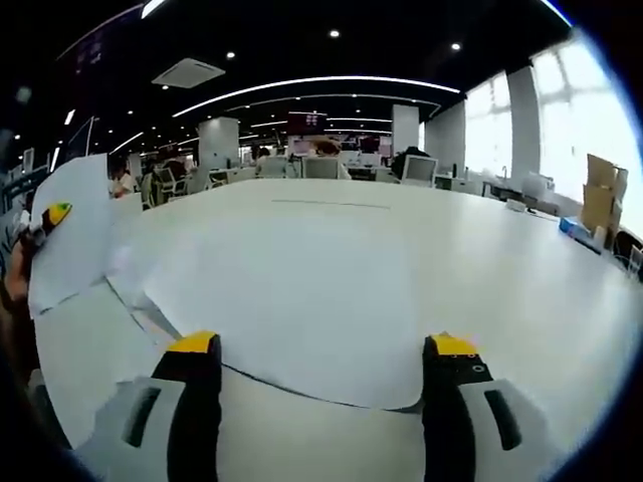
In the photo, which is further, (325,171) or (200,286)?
(325,171)

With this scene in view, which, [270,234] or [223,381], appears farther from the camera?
[270,234]

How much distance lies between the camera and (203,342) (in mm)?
93

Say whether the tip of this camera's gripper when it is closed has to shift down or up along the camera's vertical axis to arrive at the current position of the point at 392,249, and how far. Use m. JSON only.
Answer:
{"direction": "up", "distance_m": 0.050}

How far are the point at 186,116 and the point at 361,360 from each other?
21.677ft

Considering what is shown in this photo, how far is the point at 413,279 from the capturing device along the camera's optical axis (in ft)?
0.64

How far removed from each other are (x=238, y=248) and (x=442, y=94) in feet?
19.21

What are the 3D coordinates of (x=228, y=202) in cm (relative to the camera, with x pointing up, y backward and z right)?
(12.2, -55.5, -26.7)

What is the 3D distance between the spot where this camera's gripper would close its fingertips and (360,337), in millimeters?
16

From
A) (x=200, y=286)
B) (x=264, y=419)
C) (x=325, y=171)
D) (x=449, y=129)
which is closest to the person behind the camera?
(x=264, y=419)

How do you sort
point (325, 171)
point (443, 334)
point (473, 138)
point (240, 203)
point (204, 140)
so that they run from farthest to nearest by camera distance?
point (204, 140) → point (473, 138) → point (325, 171) → point (240, 203) → point (443, 334)

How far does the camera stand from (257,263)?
0.743ft

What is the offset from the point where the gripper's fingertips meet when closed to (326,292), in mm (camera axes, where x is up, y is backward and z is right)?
(14, -52, -8)

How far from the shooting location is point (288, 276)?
203 mm

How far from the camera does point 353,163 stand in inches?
139.22

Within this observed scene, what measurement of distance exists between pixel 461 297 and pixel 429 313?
47 millimetres

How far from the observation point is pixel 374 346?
122 millimetres

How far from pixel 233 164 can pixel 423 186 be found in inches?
166.56

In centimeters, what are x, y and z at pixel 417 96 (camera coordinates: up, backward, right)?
(381.4, -405.2, 244.8)

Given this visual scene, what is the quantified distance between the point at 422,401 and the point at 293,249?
0.22 meters

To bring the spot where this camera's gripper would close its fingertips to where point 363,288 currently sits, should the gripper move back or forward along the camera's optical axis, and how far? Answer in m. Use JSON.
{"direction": "forward", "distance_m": 0.057}

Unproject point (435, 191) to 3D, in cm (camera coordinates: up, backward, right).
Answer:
(24.7, -85.2, 52.0)

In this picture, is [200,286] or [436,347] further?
[200,286]

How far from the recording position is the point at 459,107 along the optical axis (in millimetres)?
3291

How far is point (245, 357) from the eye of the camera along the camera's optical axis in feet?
0.36

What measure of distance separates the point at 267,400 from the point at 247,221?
33.4cm

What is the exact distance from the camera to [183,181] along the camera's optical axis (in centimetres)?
349.1
